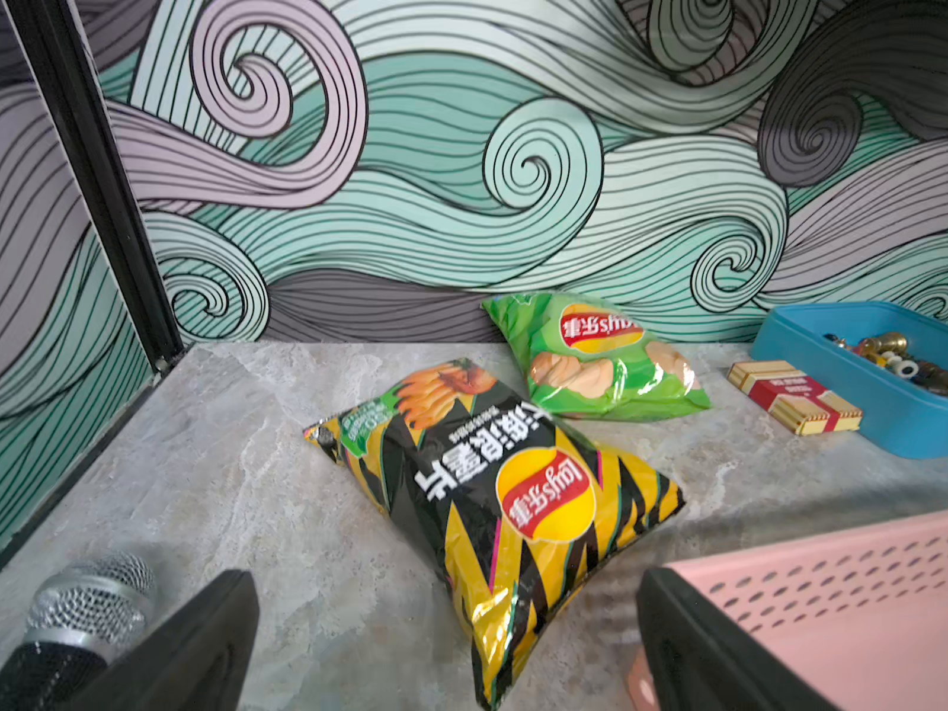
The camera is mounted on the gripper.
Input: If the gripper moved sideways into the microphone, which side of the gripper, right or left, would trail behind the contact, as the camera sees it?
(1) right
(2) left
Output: (1) right
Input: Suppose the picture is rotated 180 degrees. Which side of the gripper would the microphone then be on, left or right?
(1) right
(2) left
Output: (1) right
